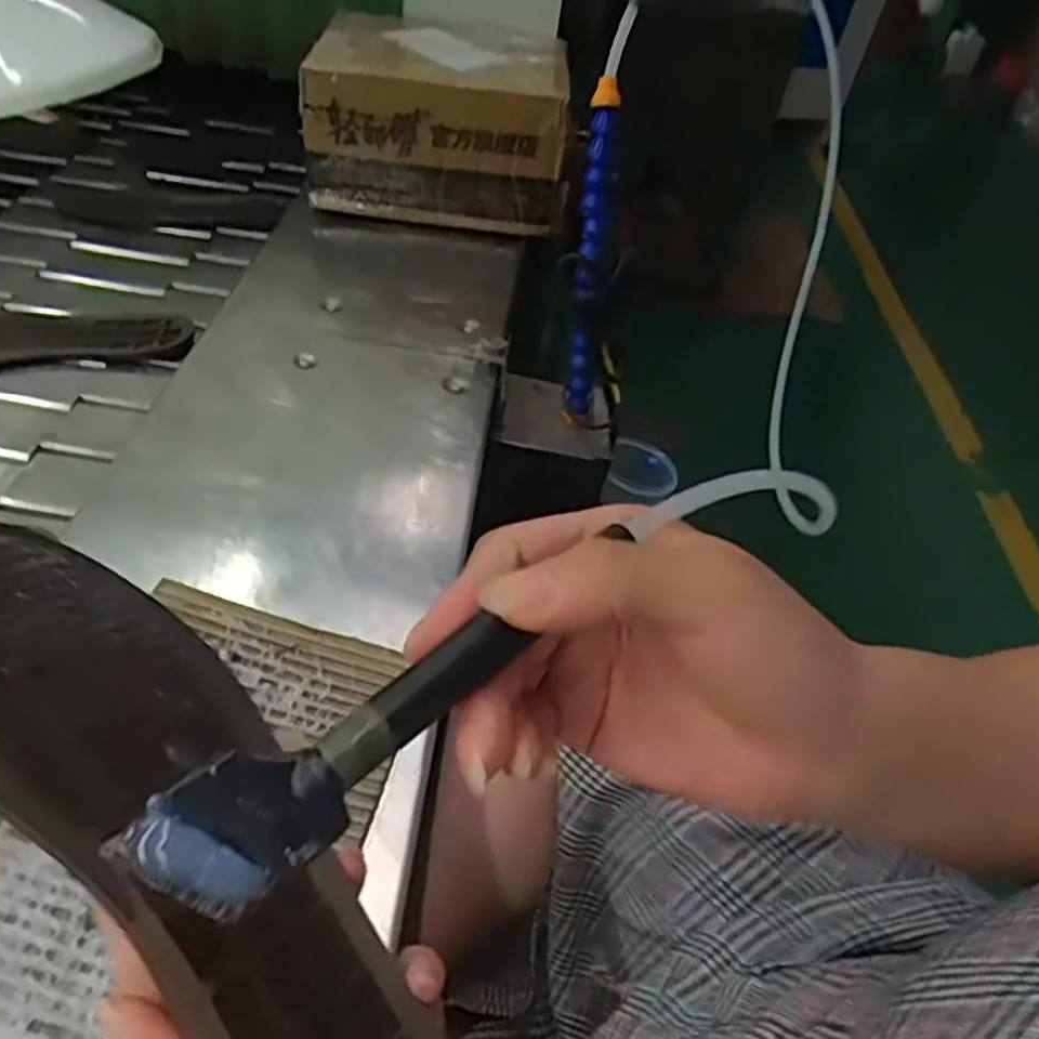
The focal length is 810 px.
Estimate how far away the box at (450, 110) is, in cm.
83.9
